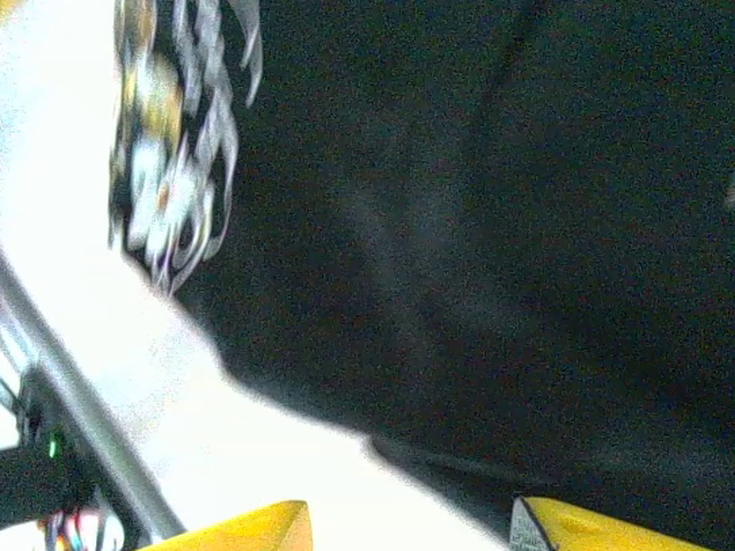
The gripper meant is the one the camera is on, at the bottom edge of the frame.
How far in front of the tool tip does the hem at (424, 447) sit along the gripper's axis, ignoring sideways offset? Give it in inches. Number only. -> 2.7
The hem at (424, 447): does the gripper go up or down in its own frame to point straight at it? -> down
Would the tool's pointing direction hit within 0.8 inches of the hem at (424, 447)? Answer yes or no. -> No.
